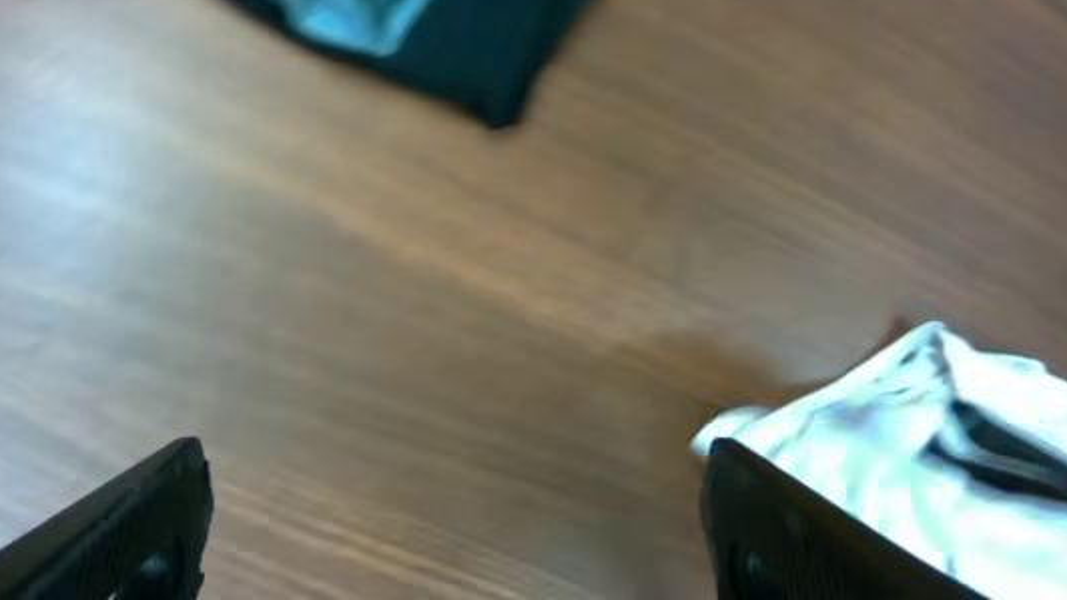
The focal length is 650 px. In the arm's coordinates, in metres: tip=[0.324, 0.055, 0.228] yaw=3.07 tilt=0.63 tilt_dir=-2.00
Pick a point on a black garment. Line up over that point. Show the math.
Black garment: at (508, 1)
Going straight down, the gripper lands at: (341, 366)
Offset right in the image ≈ 0.075 m
Offset up in the image ≈ 0.185 m
Image right, in the arm's axes = (cos(yaw), sin(yaw)) = (cos(3.07), sin(3.07)) = (-0.997, 0.072)
Image up, in the arm's axes = (-sin(yaw), cos(yaw)) = (-0.072, -0.997)
Move = offset right * image right + offset up * image up = 0.075 * (-0.997, 0.072) + 0.185 * (-0.072, -0.997) = (-0.088, -0.179) m
New position = tip + move = (0.324, 0.055) + (-0.088, -0.179) = (0.236, -0.124) m
Distance to move = sqrt((-0.088)^2 + (-0.179)^2) = 0.199 m
Lined up before the move (within 0.02 m)? 0.199 >= 0.02, so no
